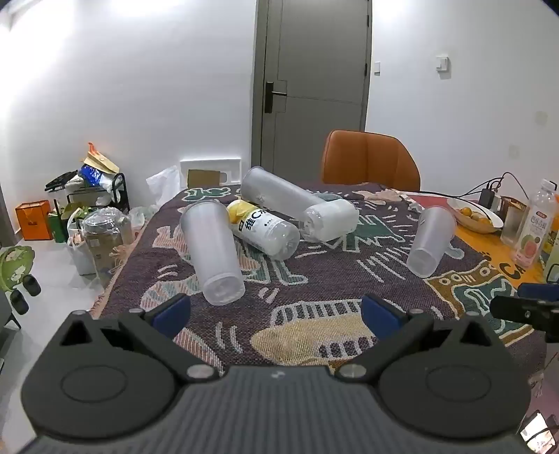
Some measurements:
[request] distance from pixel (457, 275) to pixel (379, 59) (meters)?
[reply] It comes to 1.809 meters.
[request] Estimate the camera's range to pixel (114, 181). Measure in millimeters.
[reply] Somewhere near 1567 millimeters.
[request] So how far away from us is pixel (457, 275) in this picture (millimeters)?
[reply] Depth: 376 millimeters.
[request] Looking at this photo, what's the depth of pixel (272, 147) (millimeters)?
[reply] About 1859 millimeters.
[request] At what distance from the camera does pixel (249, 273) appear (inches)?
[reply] Its depth is about 15.0 inches.
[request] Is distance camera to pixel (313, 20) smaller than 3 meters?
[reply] Yes.
